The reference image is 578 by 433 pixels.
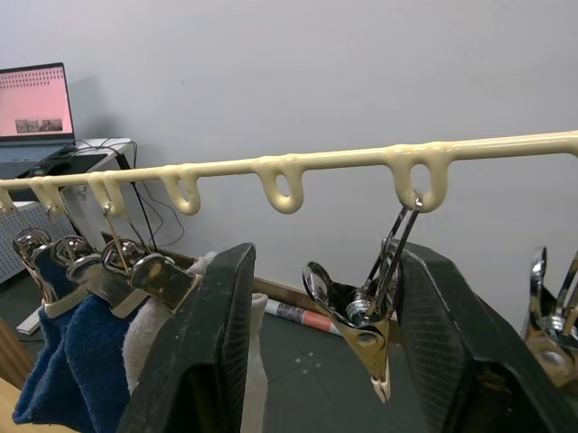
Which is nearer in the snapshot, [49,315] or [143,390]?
[143,390]

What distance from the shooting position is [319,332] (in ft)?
3.818

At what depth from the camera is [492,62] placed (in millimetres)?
655

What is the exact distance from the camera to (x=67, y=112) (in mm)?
1029

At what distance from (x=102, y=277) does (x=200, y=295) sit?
0.310ft

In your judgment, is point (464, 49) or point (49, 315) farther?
point (464, 49)

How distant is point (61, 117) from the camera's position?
40.80 inches

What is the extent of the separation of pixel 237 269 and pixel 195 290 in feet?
0.035

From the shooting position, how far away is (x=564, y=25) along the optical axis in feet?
1.913

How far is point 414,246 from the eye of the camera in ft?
0.292

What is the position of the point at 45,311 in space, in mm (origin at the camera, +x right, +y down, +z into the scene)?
(-117, 46, 166)

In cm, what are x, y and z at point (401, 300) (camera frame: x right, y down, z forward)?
(2.9, 2.2, 9.1)

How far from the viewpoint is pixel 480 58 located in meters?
0.659

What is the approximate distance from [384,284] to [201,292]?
4.9 centimetres

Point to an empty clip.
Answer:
[360,312]

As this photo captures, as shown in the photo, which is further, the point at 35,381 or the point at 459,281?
the point at 35,381

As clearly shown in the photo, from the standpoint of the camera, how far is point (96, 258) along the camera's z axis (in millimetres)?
147

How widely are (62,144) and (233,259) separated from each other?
1.189 m
